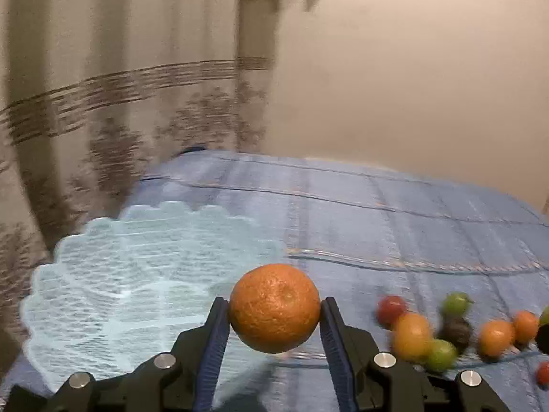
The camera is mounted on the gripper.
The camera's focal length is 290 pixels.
Q: For the small red tomato at (390, 308) to be deleted by the crop, which half of the frame should be trimmed off, right or left?
A: Right
Q: Does nudging the large orange at (274, 310) toward the left edge of the picture mean closing in on the small red tomato at (390, 308) sideways?
A: No
Q: If the image is rotated 180 degrees, which side of the large orange at (274, 310) does the green tomato at (443, 353) end up on: left or right?
A: Left
Q: Which direction of camera yaw, left or right, would bring the green tomato at (443, 353) closer to the middle of the image?
A: Right
Q: Pulled directly away from the camera, would the large orange at (274, 310) lead the way ahead of the small red tomato at (390, 308)?
A: No
